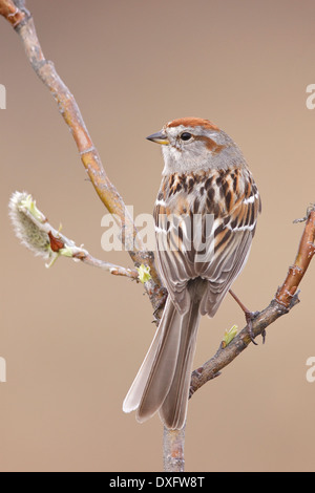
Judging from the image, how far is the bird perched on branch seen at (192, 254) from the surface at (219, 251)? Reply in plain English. 0.6 inches or so.
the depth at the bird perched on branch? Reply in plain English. 15.9 inches.
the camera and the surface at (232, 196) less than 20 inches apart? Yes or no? Yes
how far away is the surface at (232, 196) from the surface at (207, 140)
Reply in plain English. Roughly 1.2 inches in a straight line.
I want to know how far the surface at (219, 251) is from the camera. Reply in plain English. I'd estimate 16.2 inches.
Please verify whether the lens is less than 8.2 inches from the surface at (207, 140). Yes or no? No
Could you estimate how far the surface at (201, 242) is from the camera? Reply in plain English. The depth is 16.1 inches.
